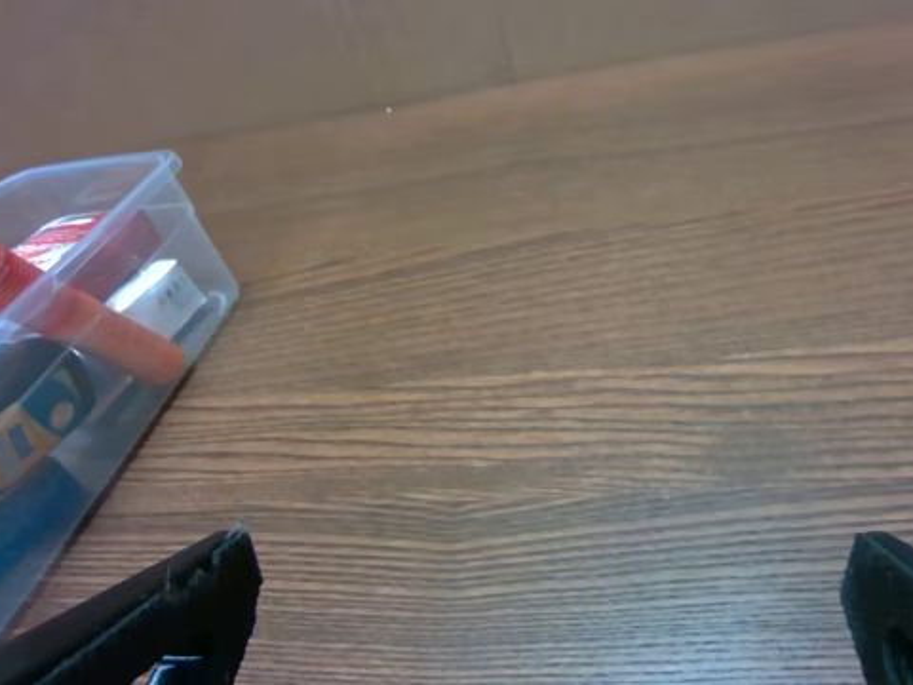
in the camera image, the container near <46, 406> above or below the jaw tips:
above
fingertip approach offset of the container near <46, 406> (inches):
6.8
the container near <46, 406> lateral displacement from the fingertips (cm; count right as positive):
-23.2
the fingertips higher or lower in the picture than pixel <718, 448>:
lower
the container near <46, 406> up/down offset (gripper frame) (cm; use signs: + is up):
-7.5
